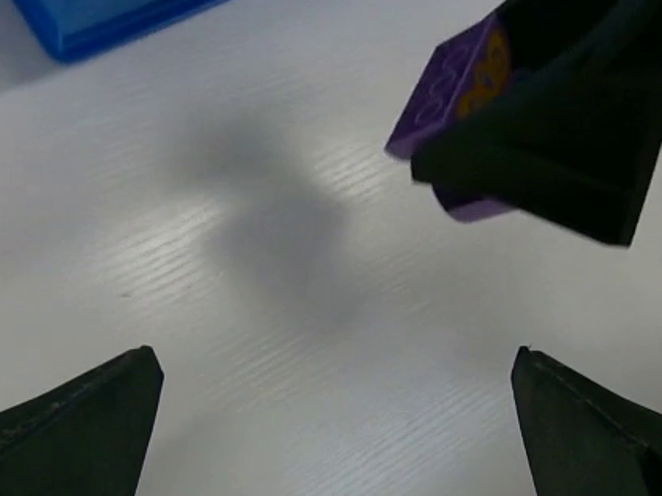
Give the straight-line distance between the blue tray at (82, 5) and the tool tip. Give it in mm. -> Estimated at 212 millimetres.
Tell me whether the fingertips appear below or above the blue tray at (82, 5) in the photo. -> In the photo, the fingertips are below the blue tray at (82, 5).
